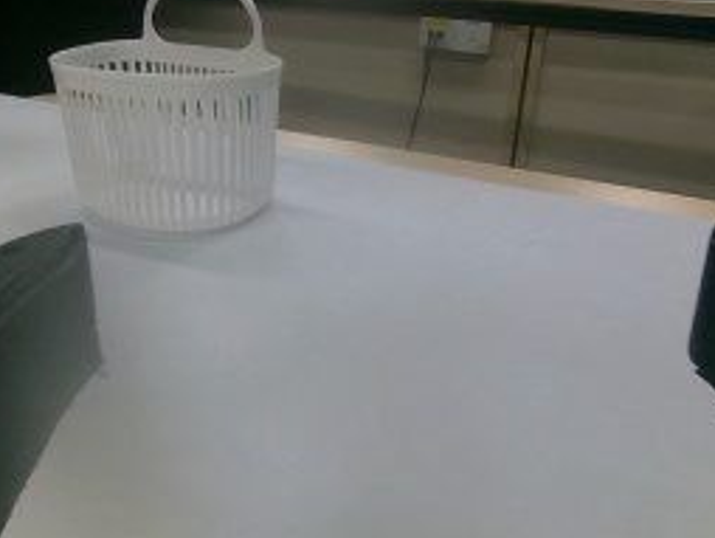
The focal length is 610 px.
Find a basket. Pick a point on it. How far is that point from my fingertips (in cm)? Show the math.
Where the fingertips would meet: at (385, 237), depth ≈ 11.2 cm
Basket: at (170, 130), depth ≈ 32.8 cm
Forward = object depth - fingertip depth = 32.8 - 11.2 = 21.6 cm
Right of the fingertips ≈ -9.8 cm
Down from the fingertips ≈ -4.4 cm
Straight-line distance = sqrt(forward^2 + right^2 + down^2) = sqrt(21.6^2 + (-9.8)^2 + (-4.4)^2) = 24.1 cm
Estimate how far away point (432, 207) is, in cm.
40.1
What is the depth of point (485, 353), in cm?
26.2
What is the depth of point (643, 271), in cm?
33.0
